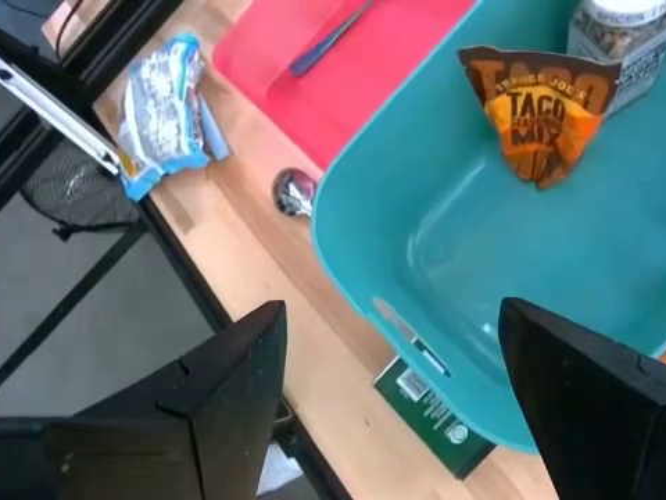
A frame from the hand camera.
Prompt: delta depth point (663, 140) vs point (257, 467)? I need it in metres. A rough figure will do. Return JSON.
Response: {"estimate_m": 0.20}

Prompt: Guess how far point (90, 24) is from the lens. I need it in metres. A rough figure will do. Return JSON.
Response: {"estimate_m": 0.56}

Prompt: How far is point (627, 35) from where the picture was taken? I need it in metres. A rough figure will do. Return JSON.
Response: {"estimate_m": 0.23}

Prompt: how far away is point (580, 357) from the camera in this shot
I need it in metres. A rough figure will do. Return JSON.
Response: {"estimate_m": 0.07}

Prompt: how far away is point (473, 367) from the camera in this shot
I need it in metres. A rough figure will do. Return JSON.
Response: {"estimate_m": 0.29}

Prompt: What's the range from the camera to point (616, 217)? I need it in metres. A rough figure will do. Return JSON.
Response: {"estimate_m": 0.29}

Prompt: Estimate how far point (580, 357) lies from point (473, 367) in the physical scene. I need it in metres. A rough figure will do. Return JSON.
Response: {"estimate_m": 0.23}

